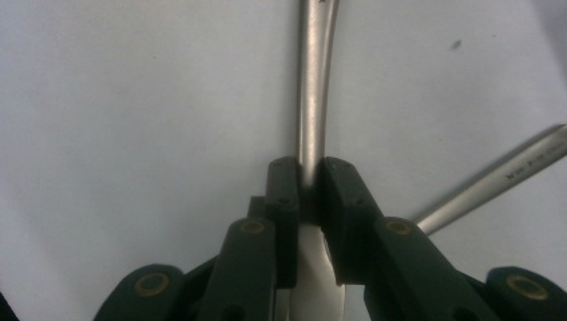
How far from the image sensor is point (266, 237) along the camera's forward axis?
0.06m

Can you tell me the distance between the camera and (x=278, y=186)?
79mm

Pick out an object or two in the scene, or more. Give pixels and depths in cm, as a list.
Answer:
- metal fork [312,100]: 9.5 cm

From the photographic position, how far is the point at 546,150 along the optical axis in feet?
0.41

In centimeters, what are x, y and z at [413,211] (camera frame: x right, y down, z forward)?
(5.5, 2.2, 12.2)

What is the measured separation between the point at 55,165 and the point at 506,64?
0.18m

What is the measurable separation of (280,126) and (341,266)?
0.06 metres

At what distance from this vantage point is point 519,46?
0.394 ft

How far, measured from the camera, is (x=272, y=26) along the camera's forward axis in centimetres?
11.2

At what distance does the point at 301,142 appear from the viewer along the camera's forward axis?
0.10 meters

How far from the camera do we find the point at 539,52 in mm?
121

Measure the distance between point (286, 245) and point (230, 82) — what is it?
0.227ft

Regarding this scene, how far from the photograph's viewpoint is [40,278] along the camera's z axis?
0.370ft

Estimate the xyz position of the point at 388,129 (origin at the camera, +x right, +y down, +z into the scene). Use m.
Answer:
(0.043, -0.013, 0.118)

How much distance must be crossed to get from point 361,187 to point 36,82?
0.12m
